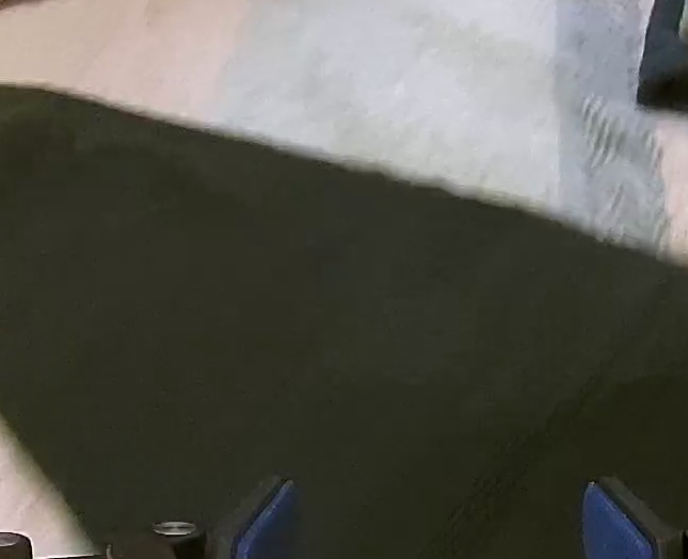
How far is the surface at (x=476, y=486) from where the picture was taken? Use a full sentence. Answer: The camera sees the surface at (x=476, y=486) at a depth of 27.7 centimeters.
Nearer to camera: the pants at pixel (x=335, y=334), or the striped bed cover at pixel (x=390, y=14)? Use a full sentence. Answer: Depth-wise, of the pants at pixel (x=335, y=334) and the striped bed cover at pixel (x=390, y=14), the nearer is the pants.
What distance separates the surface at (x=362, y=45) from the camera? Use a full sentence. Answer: Seen from the camera, the surface at (x=362, y=45) lies at a depth of 45.3 centimeters.
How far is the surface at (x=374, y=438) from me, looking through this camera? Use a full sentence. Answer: Relative to the camera, the surface at (x=374, y=438) sits at a depth of 30.1 centimeters.
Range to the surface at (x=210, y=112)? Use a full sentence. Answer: Measured from the camera, the surface at (x=210, y=112) is 46.3 centimeters away.
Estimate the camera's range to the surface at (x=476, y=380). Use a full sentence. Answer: The range from the camera to the surface at (x=476, y=380) is 30.2 centimeters.
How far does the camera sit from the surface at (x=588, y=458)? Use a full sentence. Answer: The camera sees the surface at (x=588, y=458) at a depth of 26.8 centimeters.
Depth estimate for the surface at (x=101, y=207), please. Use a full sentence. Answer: The surface at (x=101, y=207) appears at a camera distance of 43.4 centimeters.
